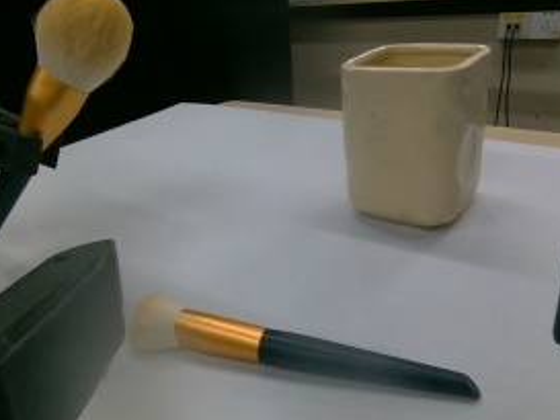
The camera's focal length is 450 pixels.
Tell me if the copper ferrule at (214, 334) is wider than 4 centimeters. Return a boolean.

false

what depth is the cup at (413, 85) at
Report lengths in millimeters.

258 millimeters

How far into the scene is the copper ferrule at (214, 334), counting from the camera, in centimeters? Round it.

22 centimeters

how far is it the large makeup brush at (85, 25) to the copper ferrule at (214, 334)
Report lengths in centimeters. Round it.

17 centimeters

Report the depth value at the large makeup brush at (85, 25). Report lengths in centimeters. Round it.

23 centimeters

